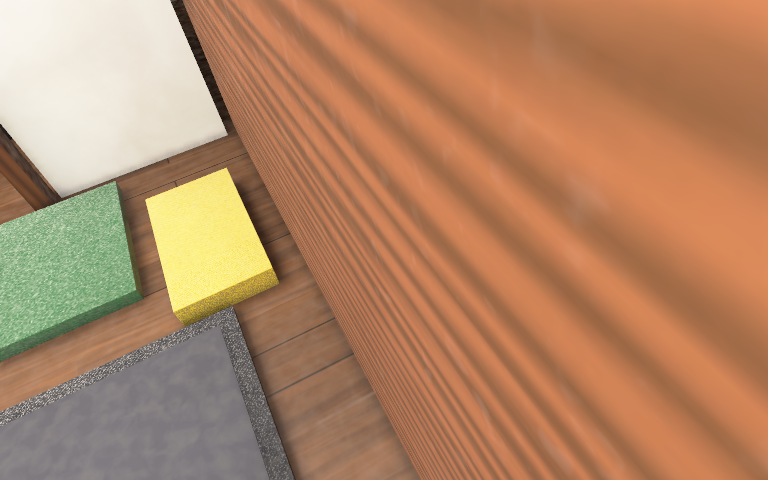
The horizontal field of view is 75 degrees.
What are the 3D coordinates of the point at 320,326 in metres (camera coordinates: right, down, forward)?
(-0.179, 0.244, 1.424)

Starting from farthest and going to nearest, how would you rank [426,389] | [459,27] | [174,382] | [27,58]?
1. [27,58]
2. [174,382]
3. [426,389]
4. [459,27]

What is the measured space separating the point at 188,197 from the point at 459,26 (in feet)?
5.617

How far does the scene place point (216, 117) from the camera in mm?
2044

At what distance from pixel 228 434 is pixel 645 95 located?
4.187 ft

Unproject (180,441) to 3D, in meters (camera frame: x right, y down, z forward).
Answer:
(-0.491, 0.486, 1.216)

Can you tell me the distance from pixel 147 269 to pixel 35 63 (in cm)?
76.4

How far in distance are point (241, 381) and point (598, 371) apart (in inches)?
48.60

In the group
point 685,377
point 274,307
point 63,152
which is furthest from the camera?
point 63,152

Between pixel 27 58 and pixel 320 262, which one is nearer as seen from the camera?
pixel 320 262

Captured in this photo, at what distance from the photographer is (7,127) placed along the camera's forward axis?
172.7 centimetres

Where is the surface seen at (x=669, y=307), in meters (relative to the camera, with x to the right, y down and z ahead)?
(0.085, 0.020, 0.151)

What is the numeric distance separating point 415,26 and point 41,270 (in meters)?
1.821

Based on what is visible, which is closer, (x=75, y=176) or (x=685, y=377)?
(x=685, y=377)

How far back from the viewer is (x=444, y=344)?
41.8 cm

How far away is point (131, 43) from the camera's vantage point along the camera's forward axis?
5.691ft

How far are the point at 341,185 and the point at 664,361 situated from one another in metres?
0.408

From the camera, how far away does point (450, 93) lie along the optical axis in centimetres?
22.1

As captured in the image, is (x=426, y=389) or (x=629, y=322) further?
(x=426, y=389)

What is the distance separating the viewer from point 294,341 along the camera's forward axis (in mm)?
1402

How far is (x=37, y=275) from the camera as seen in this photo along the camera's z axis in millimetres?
1628

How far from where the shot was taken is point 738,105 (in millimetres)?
106

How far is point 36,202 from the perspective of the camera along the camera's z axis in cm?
186.4
